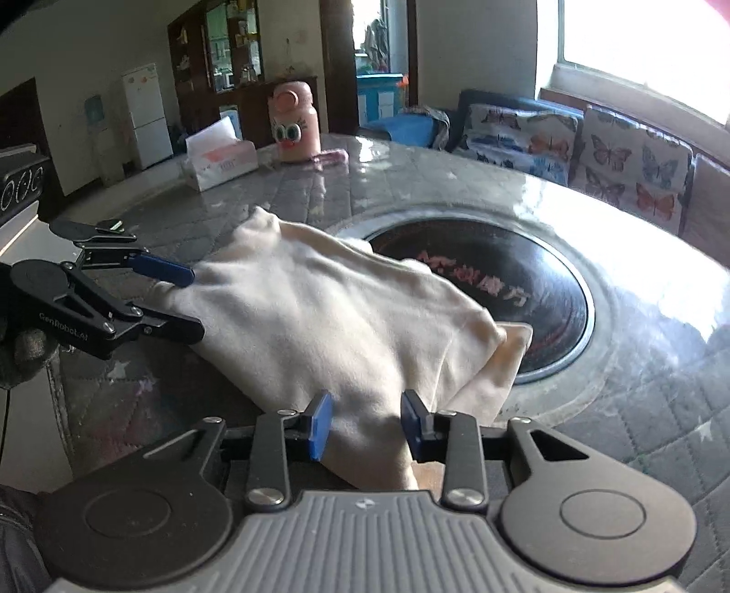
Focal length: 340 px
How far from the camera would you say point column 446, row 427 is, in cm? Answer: About 9.3 centimetres.
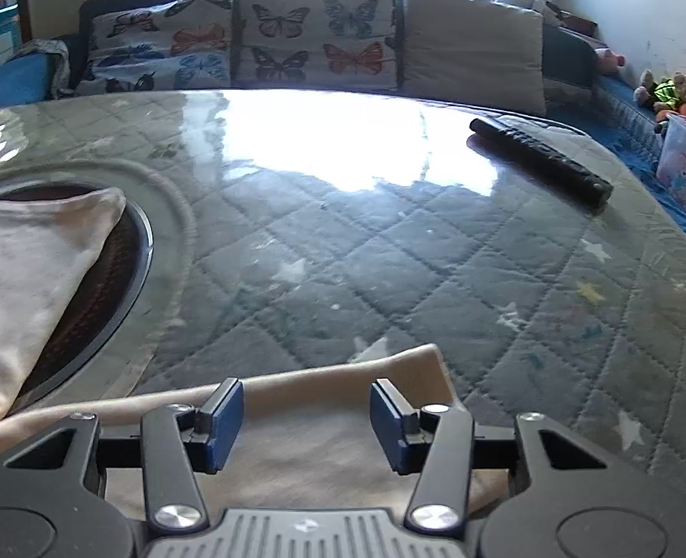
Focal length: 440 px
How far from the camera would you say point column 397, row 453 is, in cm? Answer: About 9.1 centimetres.
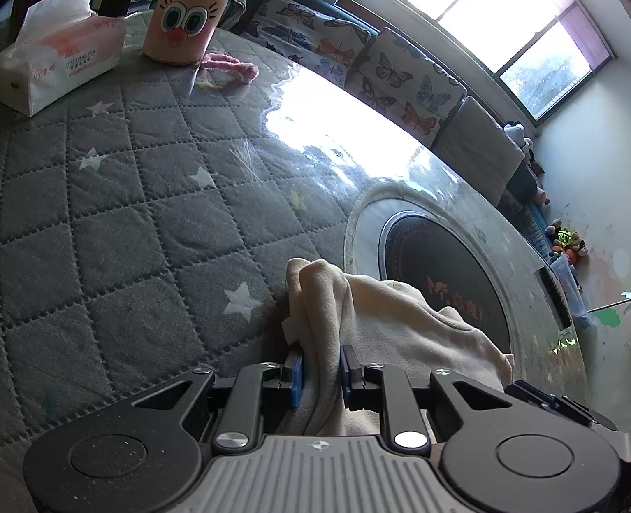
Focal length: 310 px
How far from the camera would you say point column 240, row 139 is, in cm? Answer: About 26.1 centimetres.
